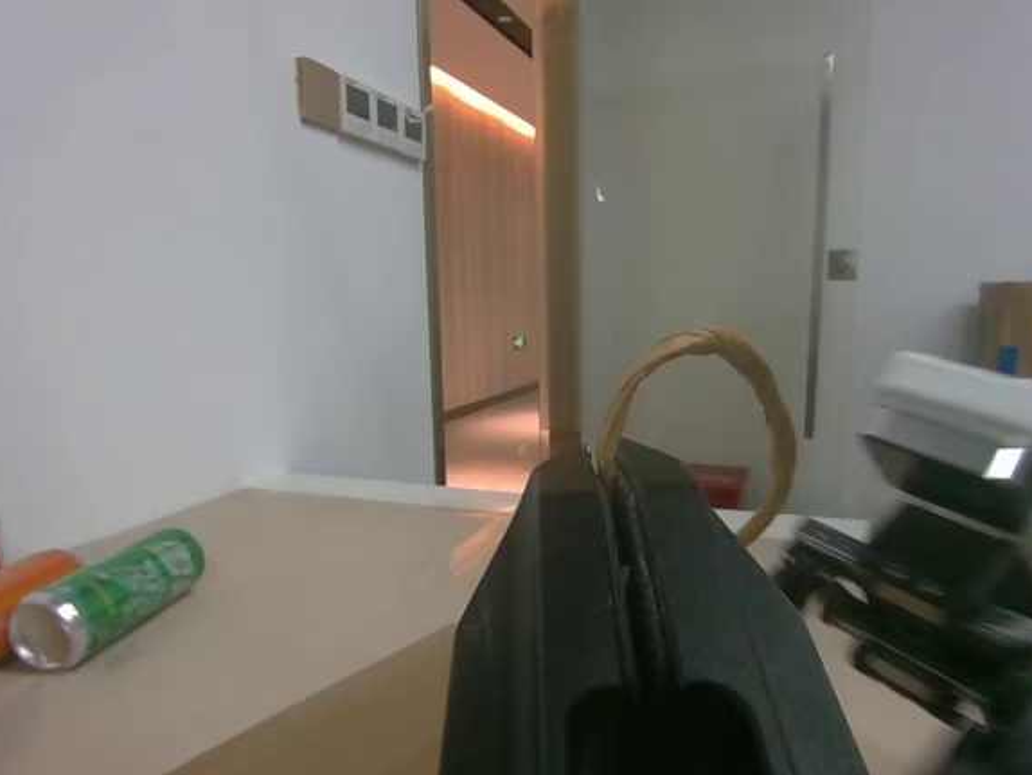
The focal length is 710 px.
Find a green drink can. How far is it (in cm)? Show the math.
Position in the image: (65, 621)
Endpoints: (91, 566), (124, 633)
Size in the image = √((124 − 91)² + (633 − 566)²) = 75 px
Real size ≈ 5.3 cm
Distance = focal length × real size / size in the image = 710 × 5.3 / 75 = 50.2 cm
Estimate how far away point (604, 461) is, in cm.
8.8
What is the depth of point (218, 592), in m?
0.59
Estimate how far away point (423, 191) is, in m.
1.31
